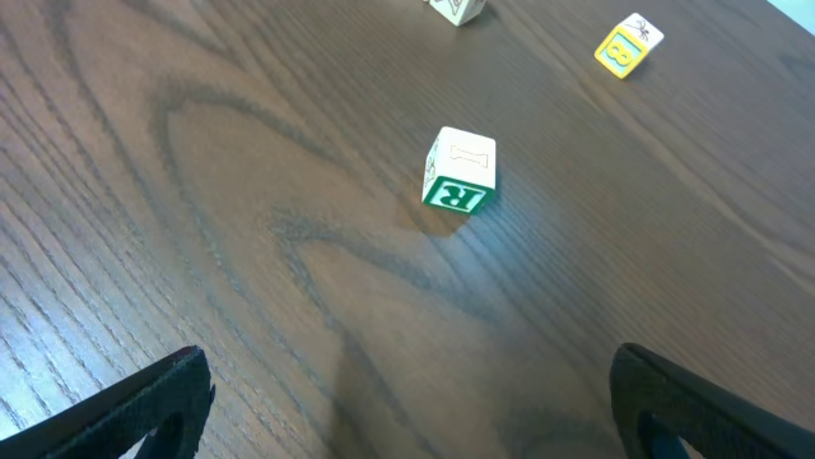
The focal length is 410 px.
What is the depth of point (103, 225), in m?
0.177
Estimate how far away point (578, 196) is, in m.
0.253
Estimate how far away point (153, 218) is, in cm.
18.3
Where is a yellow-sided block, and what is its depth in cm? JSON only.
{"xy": [620, 52], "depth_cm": 30.6}
